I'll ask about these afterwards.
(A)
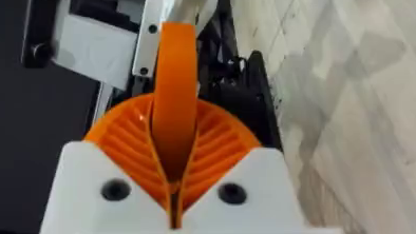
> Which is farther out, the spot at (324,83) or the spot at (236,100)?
The spot at (236,100).
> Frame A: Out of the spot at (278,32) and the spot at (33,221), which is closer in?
The spot at (278,32).
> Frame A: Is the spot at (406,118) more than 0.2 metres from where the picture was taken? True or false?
True.
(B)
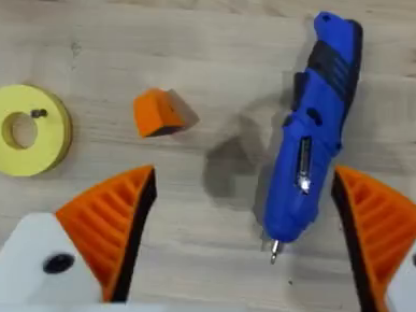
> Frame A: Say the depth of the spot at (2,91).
2.642 metres.
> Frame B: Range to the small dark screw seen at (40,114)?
0.382 metres.
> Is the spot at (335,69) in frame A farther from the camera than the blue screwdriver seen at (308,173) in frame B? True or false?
True.
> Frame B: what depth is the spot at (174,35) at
0.384 metres.
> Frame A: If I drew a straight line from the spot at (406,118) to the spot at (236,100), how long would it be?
0.233 metres.
